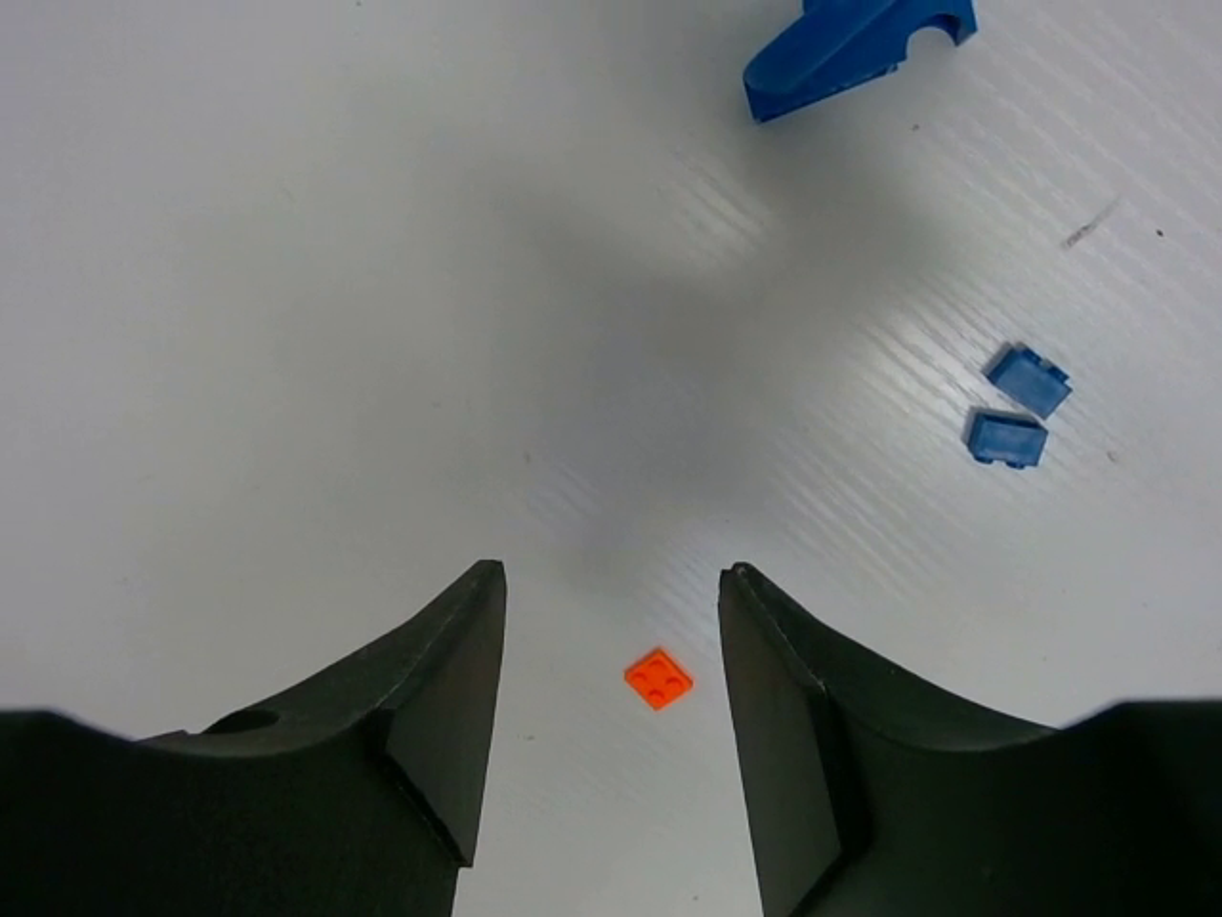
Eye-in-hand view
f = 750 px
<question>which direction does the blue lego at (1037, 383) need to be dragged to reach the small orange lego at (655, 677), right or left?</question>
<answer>left</answer>
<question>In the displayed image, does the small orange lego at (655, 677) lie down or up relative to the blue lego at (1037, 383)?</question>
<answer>down</answer>
